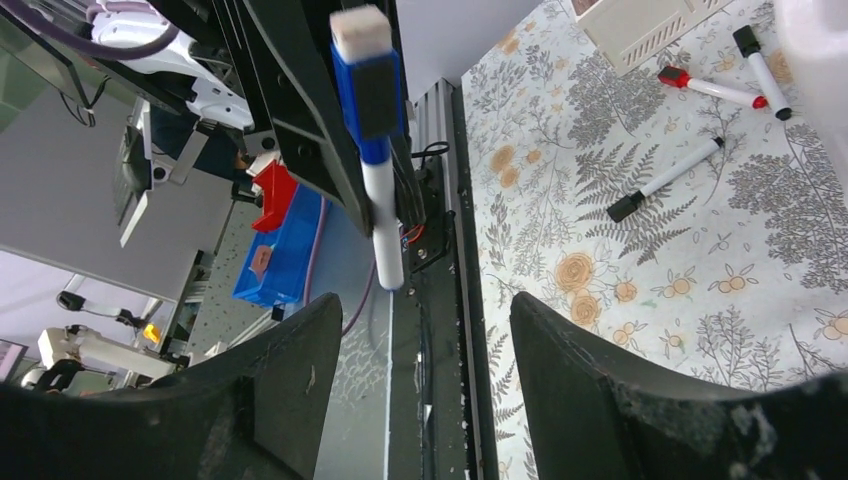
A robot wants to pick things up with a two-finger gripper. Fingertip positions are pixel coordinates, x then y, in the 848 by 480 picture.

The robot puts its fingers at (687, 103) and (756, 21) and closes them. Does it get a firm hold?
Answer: Yes

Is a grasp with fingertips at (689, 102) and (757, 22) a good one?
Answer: Yes

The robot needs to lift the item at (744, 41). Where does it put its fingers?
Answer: [[685, 105], [773, 22]]

